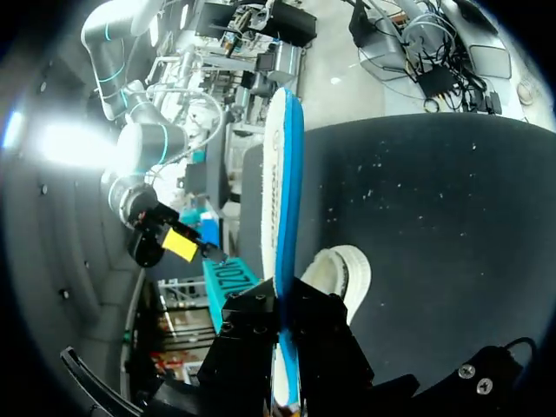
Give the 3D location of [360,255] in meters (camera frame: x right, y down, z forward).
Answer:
(0.097, 0.053, 0.223)

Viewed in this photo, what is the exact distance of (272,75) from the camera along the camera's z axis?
145.5cm

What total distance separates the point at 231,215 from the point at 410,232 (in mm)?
1419

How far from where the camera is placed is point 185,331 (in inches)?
116.22

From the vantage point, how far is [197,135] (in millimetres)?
4475

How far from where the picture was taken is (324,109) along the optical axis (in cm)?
128.5

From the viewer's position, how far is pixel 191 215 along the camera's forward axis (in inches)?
72.38

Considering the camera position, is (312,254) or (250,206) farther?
(250,206)

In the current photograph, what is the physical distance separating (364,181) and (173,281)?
4.46 meters

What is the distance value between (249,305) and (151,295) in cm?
570.3

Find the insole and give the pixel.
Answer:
[282,199]

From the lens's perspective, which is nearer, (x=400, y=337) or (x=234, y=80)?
(x=400, y=337)

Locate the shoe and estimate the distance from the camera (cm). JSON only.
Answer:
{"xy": [346, 272], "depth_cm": 20.2}

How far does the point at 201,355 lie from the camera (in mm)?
1853

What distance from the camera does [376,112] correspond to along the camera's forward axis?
87.1 centimetres

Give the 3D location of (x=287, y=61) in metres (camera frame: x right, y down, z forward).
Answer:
(0.017, -1.556, 1.368)

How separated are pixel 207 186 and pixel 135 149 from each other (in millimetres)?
1769

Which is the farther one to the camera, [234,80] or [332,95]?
[234,80]

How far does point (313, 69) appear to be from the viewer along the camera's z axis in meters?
1.34
